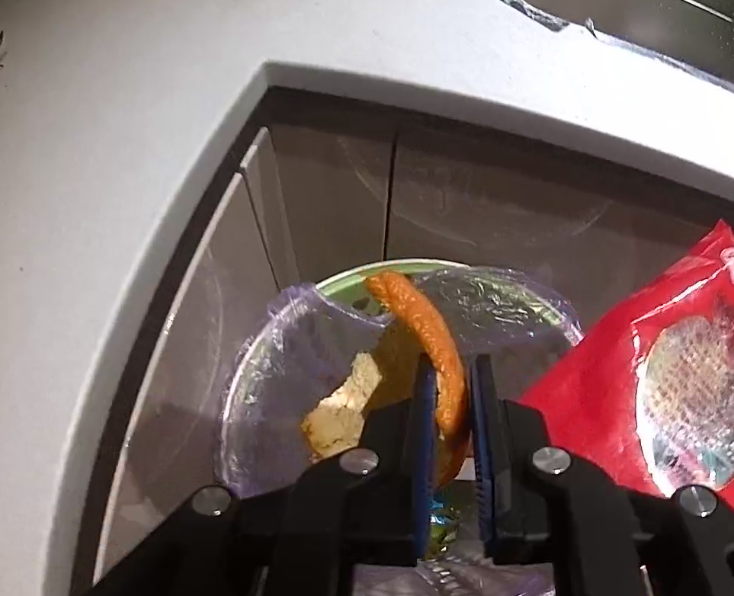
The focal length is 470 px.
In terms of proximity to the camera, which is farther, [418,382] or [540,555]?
[418,382]

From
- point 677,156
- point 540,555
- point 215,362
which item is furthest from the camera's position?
point 215,362

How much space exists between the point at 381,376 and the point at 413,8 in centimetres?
22.3

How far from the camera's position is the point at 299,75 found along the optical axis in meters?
0.217

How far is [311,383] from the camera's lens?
1.149 feet

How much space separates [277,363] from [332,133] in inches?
5.94

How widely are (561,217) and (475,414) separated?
22.0 cm

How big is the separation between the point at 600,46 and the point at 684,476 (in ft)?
0.812

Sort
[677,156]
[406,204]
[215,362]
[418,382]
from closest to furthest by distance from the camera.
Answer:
[418,382]
[677,156]
[215,362]
[406,204]

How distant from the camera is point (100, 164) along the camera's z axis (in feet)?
0.601

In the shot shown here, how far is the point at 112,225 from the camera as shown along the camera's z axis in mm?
169

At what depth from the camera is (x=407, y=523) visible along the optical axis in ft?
0.231

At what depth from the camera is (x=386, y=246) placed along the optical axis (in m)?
0.359

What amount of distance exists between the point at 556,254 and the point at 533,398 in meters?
0.204

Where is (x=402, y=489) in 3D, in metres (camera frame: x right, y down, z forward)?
(0.005, 0.034, 0.078)

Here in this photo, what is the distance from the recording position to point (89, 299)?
15.4cm

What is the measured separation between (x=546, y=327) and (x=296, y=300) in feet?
0.580

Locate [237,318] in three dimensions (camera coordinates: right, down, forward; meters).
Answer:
(-0.085, 0.014, 0.300)

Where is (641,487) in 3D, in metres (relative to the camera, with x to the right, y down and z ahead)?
(0.073, 0.055, 0.106)

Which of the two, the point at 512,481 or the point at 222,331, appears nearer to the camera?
the point at 512,481

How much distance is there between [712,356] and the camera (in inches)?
4.68

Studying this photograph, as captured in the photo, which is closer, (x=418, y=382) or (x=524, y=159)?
(x=418, y=382)

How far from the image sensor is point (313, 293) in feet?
1.048
